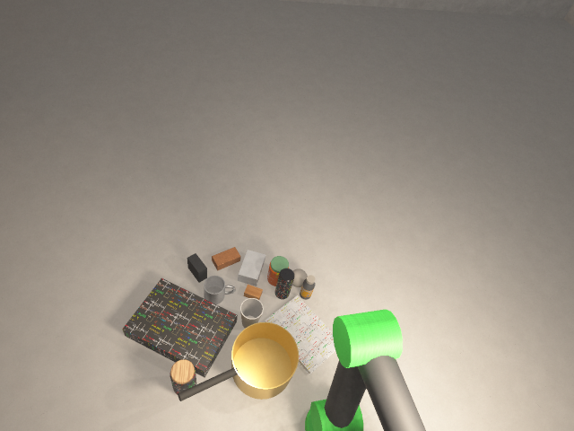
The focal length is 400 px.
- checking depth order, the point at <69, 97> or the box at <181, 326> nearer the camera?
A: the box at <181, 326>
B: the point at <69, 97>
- A
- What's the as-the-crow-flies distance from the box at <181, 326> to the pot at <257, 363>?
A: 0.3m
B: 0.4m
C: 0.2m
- A
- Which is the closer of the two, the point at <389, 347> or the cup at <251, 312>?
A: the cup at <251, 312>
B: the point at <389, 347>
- B
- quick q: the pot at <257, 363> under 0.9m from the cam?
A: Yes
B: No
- B
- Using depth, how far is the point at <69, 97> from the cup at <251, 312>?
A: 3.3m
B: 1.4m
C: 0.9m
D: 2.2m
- B
